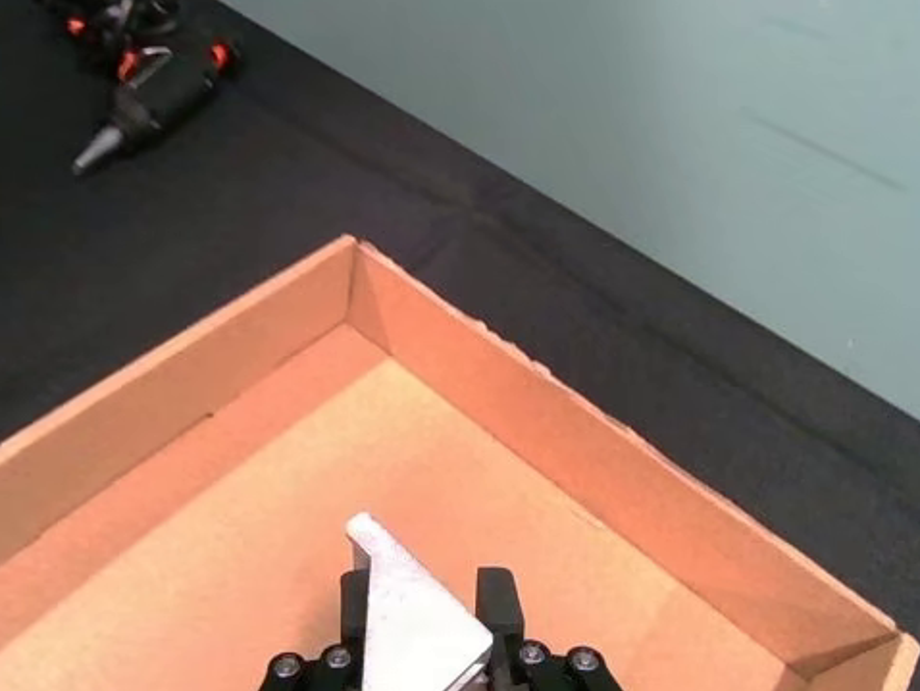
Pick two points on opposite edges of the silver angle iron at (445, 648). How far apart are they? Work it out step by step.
Physical size ~ 2.2 cm
Edge pixels: (365, 641), (490, 653)
Apparent size = sqrt((490 - 365)**2 + (653 - 641)**2) = 126 px
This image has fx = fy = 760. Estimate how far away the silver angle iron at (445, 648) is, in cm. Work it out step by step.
Distance from the camera = focal length * physical size / apparent size = 760 * 2.2 / 126 = 13.3 cm
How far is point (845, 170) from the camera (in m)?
0.51
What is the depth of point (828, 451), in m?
0.28
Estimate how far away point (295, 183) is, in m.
0.34
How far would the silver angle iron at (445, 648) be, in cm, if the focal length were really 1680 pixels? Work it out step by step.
Distance from the camera = focal length * physical size / apparent size = 1680 * 2.2 / 126 = 29.3 cm
